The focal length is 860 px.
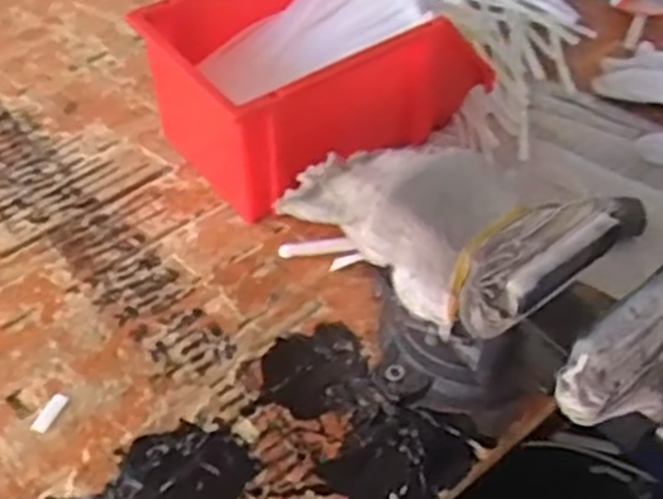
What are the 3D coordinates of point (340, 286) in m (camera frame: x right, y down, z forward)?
(0.006, 0.026, 0.600)

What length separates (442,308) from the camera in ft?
1.69

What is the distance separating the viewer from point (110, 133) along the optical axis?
714mm

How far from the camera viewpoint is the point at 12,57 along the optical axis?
0.79m

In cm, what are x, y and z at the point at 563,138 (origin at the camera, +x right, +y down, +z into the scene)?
(19.3, -9.2, 72.2)

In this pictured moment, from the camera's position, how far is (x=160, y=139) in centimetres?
70.5

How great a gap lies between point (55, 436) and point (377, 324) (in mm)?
216

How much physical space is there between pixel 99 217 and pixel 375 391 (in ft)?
0.84

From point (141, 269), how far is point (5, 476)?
6.79 inches

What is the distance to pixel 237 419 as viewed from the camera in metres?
0.53

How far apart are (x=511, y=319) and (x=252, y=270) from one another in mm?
218

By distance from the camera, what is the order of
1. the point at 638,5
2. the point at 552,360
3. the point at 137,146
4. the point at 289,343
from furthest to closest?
the point at 638,5 > the point at 137,146 > the point at 289,343 > the point at 552,360

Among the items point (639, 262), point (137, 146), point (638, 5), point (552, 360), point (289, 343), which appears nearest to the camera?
point (552, 360)

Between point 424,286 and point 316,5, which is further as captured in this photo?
point 316,5

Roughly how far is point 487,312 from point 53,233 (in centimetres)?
34.6

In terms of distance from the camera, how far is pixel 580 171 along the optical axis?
69.2 cm

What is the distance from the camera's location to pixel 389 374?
0.54 metres

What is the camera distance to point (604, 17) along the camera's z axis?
86.1 centimetres

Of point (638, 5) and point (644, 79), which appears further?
point (638, 5)

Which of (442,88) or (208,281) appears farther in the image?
(442,88)

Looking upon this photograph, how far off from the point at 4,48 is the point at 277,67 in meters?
0.31

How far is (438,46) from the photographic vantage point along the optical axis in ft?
2.12

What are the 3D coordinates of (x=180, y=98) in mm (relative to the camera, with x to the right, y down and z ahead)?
(-111, -111, 626)
